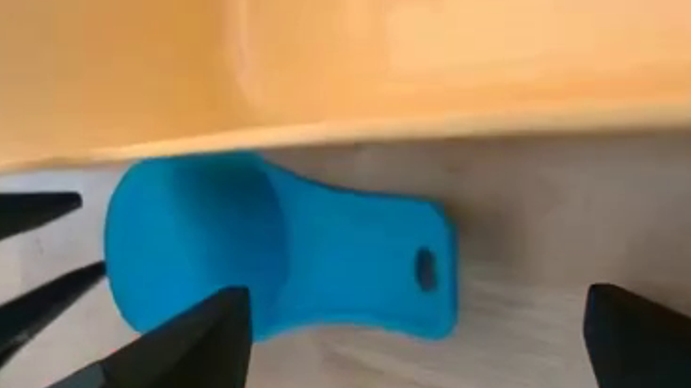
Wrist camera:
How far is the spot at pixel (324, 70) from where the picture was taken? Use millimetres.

Roughly 166 millimetres from the viewpoint.

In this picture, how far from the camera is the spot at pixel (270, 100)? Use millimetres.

Roughly 182 millimetres.

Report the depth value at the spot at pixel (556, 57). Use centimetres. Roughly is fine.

About 12 centimetres from the camera.

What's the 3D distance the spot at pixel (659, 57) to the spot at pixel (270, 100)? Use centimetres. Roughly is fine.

approx 11 centimetres

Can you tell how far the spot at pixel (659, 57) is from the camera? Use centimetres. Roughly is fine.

That's 11 centimetres.

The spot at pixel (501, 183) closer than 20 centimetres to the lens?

Yes

